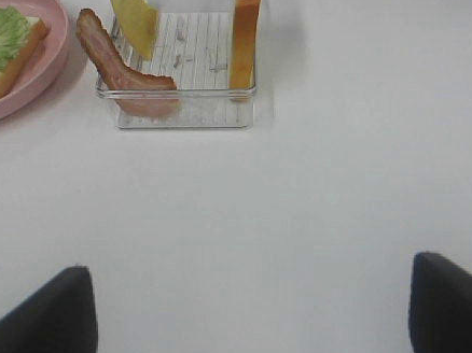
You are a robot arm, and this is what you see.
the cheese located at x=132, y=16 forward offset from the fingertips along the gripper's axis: 43.3 centimetres
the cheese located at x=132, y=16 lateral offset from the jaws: 9.9 centimetres to the left
